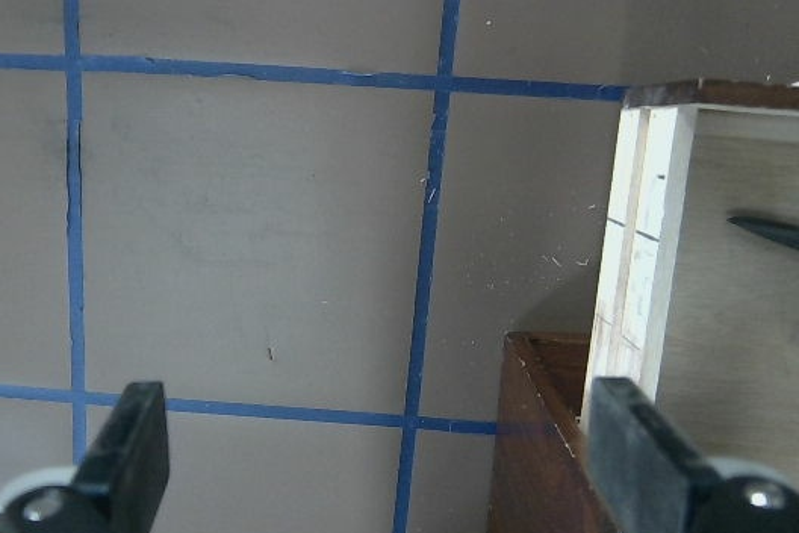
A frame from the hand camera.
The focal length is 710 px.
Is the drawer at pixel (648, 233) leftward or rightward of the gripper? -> right
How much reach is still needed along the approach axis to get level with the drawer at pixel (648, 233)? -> 151 mm
